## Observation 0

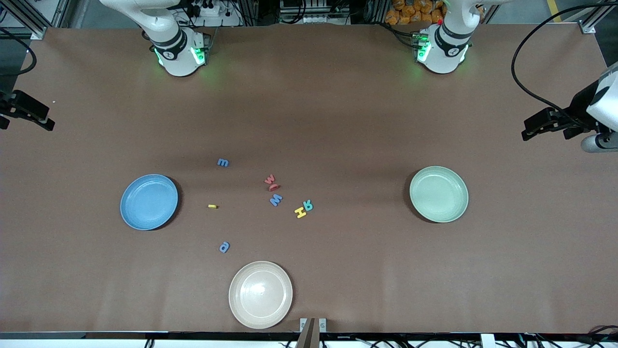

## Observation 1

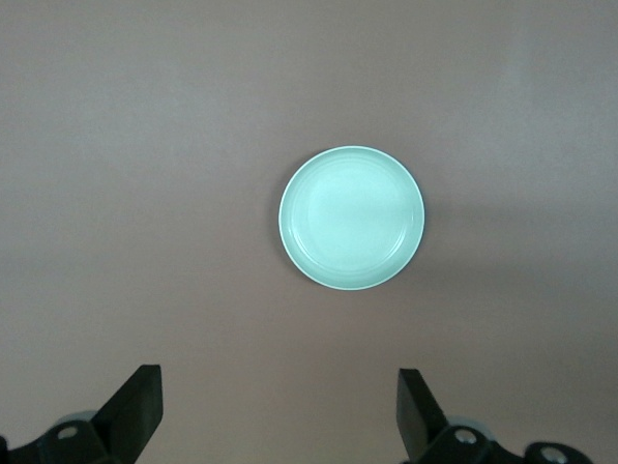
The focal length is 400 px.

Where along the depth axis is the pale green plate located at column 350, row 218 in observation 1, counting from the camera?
56.6 cm or so.

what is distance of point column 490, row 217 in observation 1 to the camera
About 58.2 cm from the camera.

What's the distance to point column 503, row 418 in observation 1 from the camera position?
63.2 cm from the camera.

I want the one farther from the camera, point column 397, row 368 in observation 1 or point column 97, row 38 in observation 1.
It's point column 397, row 368 in observation 1.

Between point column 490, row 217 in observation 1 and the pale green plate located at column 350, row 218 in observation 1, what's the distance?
Just about 20.5 cm.

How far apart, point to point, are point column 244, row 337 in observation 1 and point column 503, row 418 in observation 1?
Estimated: 43.1 cm.

